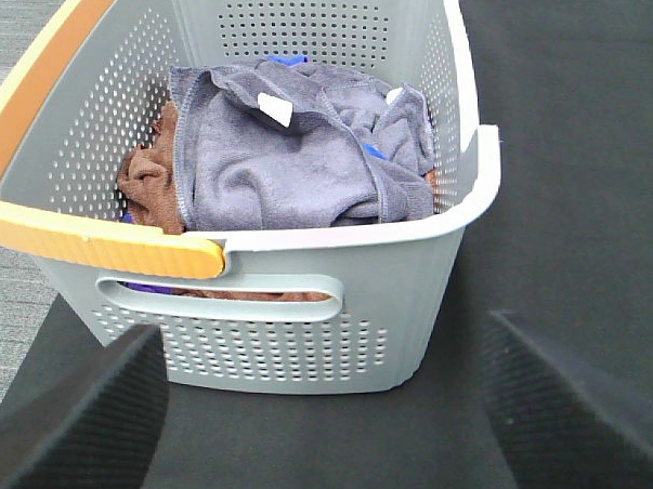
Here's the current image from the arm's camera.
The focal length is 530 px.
Range to the brown cloth at (x=147, y=179)? Roughly is fine.
approximately 16 in
Estimate depth: the grey perforated basket at (x=299, y=338). Roughly is fine.
approximately 12 in
Could you estimate how far the grey-purple towel at (x=288, y=158) is from the camera? Roughly is fine.
approximately 17 in
I'm trying to figure out if the surface at (x=5, y=342) or the surface at (x=214, y=258) is closer to the camera. Which?
the surface at (x=214, y=258)
At what distance from the camera does the surface at (x=576, y=167) appear? Roughly is fine.
approximately 20 in
Depth of the surface at (x=561, y=301) from the viewer? Roughly is fine.
approximately 17 in
